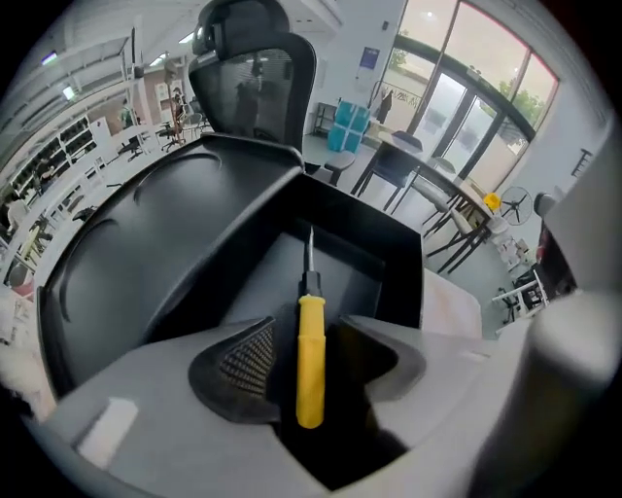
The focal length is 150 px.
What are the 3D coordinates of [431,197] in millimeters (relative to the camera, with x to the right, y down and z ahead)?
(1243, -490, 1177)

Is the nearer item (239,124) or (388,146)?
(239,124)

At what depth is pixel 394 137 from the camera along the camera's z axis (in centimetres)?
105.4

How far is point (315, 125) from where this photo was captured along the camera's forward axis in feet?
9.566

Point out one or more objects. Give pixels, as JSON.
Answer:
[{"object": "slim yellow-handled screwdriver", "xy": [309, 374]}, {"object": "open black rectangular box", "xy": [360, 225]}, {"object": "broad black panel", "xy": [146, 243]}]

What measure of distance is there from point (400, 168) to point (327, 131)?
2680 mm

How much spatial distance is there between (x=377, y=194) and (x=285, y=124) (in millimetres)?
1877

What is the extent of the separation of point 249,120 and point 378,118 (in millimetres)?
3388

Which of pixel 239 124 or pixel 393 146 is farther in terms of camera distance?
pixel 393 146

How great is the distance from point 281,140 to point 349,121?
2.599 metres

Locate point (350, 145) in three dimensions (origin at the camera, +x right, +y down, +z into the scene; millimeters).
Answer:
(811, -1905, 2381)

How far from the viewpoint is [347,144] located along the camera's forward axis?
7.798 ft

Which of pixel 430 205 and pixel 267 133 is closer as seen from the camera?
pixel 267 133

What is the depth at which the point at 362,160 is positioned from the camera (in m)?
2.436

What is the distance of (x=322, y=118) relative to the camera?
2.774 metres

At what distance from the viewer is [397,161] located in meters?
1.254

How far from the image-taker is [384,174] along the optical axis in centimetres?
121.3

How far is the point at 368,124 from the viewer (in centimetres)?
261.5
